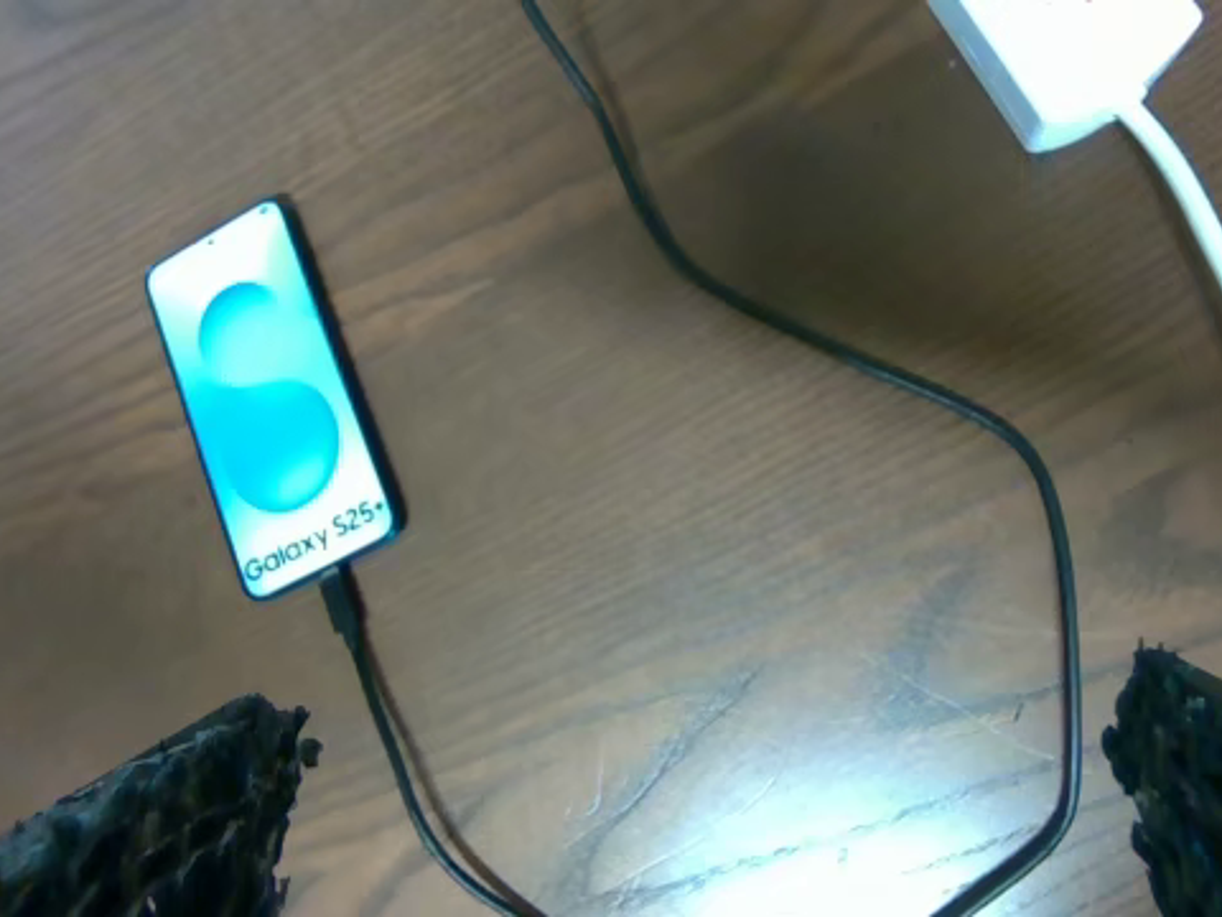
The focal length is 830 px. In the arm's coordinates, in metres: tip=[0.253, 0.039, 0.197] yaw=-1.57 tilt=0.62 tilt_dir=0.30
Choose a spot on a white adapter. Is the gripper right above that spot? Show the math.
White adapter: pixel (1067, 59)
Where the gripper would land: (795, 643)
Gap right in the picture ≈ 0.094 m
Gap up in the picture ≈ 0.193 m
Picture right, in the arm's axes = (cos(yaw), sin(yaw)) = (cos(-1.57), sin(-1.57)) = (0.001, -1.000)
Picture up, in the arm's axes = (-sin(yaw), cos(yaw)) = (1.000, 0.001)
Move = gap right * picture right + gap up * picture up = 0.094 * (0.001, -1.000) + 0.193 * (1.000, 0.001) = (0.193, -0.094) m
New position = tip + move = (0.253, 0.039) + (0.193, -0.094) = (0.446, -0.055) m
Distance to move = sqrt(0.193^2 + (-0.094)^2) = 0.215 m
Lined up (within 0.02 m)? 0.215 >= 0.02, so no
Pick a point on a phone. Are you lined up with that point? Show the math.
Phone: pixel (296, 469)
Where the gripper would land: (795, 643)
Gap right in the picture ≈ -0.197 m
Gap up in the picture ≈ 0.063 m
Picture right, in the arm's axes = (cos(yaw), sin(yaw)) = (cos(-1.57), sin(-1.57)) = (0.001, -1.000)
Picture up, in the arm's axes = (-sin(yaw), cos(yaw)) = (1.000, 0.001)
Move = gap right * picture right + gap up * picture up = -0.197 * (0.001, -1.000) + 0.063 * (1.000, 0.001) = (0.063, 0.197) m
New position = tip + move = (0.253, 0.039) + (0.063, 0.197) = (0.316, 0.236) m
Distance to move = sqrt(0.063^2 + 0.197^2) = 0.207 m
Lined up (within 0.02 m)? 0.207 >= 0.02, so no
